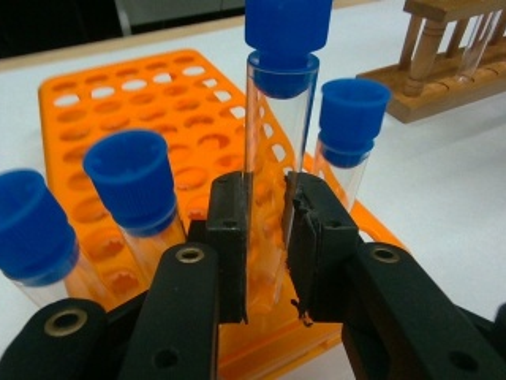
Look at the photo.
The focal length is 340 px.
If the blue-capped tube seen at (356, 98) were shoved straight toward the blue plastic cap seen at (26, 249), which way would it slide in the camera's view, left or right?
left

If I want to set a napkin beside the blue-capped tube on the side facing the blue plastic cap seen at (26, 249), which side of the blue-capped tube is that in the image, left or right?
left

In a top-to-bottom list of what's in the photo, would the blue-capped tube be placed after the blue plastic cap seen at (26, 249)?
no

